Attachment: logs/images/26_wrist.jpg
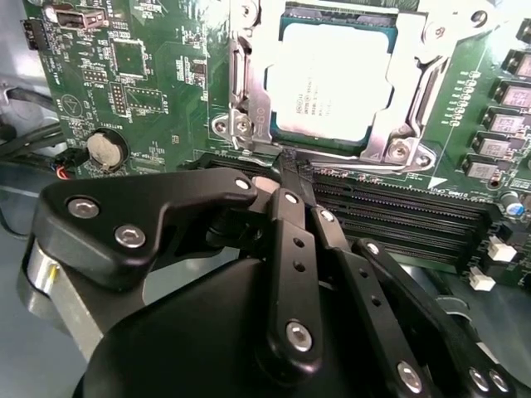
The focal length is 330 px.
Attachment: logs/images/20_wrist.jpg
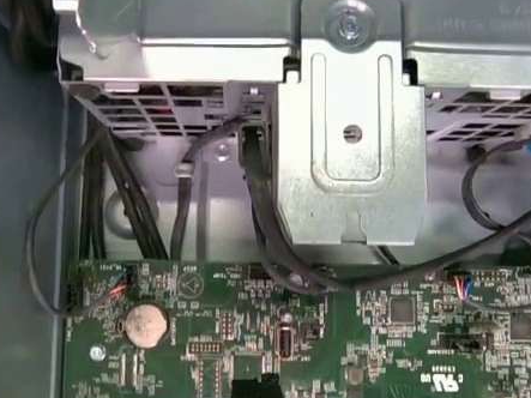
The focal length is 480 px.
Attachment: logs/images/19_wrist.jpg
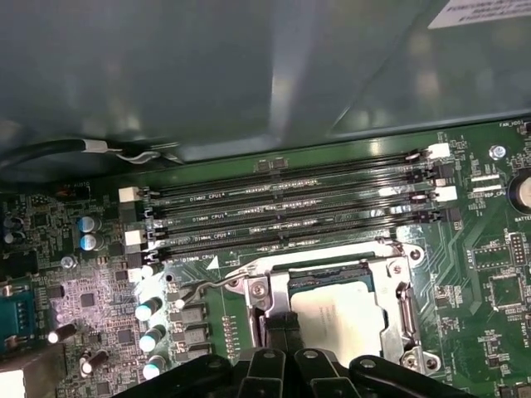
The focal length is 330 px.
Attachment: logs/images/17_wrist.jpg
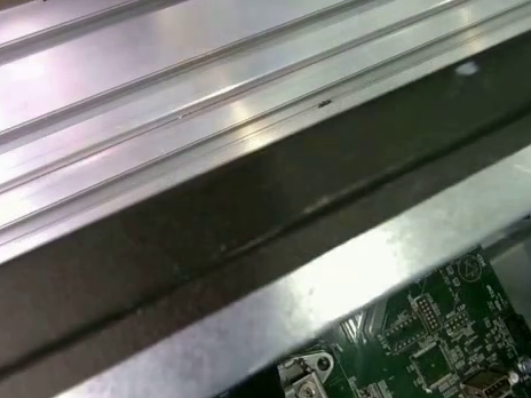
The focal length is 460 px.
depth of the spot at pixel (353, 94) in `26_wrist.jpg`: 12.9 cm.
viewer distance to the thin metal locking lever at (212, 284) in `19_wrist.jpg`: 16.7 cm.
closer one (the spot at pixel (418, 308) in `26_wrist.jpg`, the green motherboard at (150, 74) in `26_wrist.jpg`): The spot at pixel (418, 308) in `26_wrist.jpg`.
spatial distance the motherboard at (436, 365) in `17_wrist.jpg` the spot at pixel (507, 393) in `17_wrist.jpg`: 3.2 cm.
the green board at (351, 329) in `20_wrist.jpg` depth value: 23.2 cm.
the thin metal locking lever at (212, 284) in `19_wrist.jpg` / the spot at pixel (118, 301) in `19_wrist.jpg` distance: 4.8 cm.
